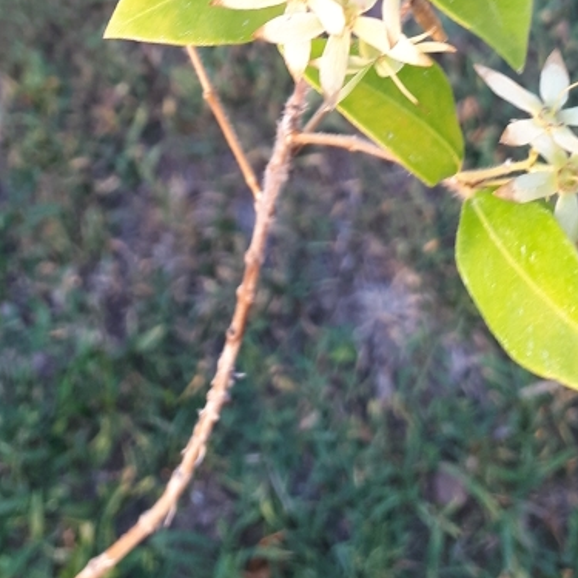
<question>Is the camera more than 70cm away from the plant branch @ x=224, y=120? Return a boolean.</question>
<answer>False</answer>
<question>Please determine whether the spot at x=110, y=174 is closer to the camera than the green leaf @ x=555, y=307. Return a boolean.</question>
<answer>False</answer>
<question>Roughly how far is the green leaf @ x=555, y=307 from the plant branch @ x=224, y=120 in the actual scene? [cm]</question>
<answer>It's about 8.8cm.</answer>
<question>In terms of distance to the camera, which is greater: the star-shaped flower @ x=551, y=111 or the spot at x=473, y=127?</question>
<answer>Farther: the spot at x=473, y=127</answer>
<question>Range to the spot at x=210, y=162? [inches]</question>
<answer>Looks like 19.8in.</answer>
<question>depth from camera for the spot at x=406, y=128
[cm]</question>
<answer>It's roughly 26.7cm from the lens.</answer>
